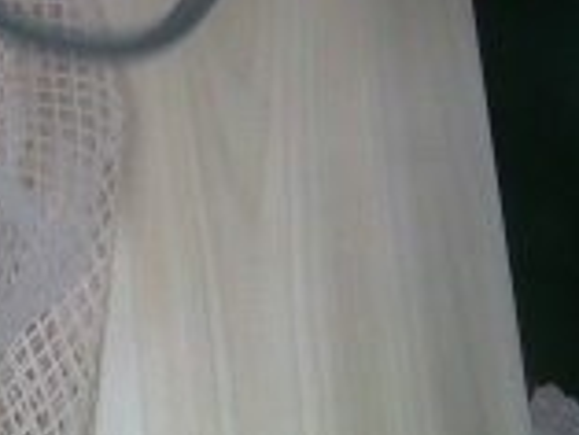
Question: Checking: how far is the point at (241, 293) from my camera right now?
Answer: 232 mm

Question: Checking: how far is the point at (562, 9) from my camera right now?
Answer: 308 mm

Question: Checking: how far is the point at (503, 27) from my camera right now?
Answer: 306 mm

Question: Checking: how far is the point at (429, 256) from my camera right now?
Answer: 240 mm

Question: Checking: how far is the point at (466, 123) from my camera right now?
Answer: 244 mm

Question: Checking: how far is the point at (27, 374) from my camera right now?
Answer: 218 mm

